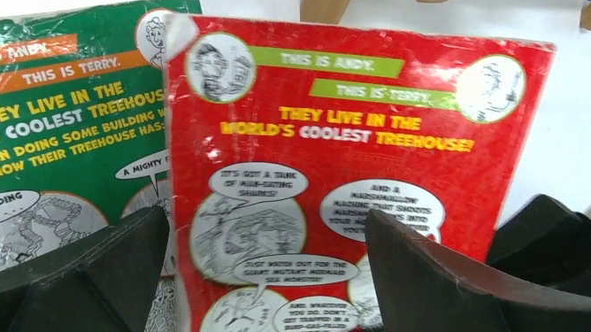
the red cover at (335,121) lateral side vs the fingertips	right
the red cover at (335,121) forward separation from the gripper tips along the gripper's pointing direction	0.012 m
